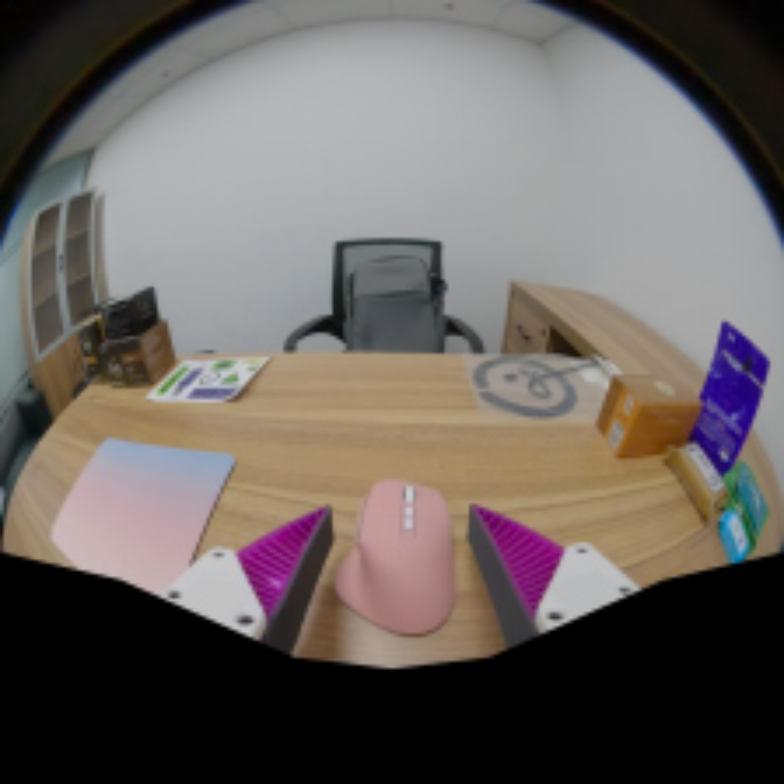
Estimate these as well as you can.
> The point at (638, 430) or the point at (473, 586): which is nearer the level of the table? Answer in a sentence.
The one that's lower is the point at (473, 586).
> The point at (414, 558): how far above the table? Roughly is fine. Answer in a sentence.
The point at (414, 558) is 34 millimeters above the table.
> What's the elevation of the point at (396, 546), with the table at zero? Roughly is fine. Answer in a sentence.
The point at (396, 546) is 37 millimeters above the table.
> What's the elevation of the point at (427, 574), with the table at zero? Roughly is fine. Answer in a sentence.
The point at (427, 574) is 28 millimeters above the table.
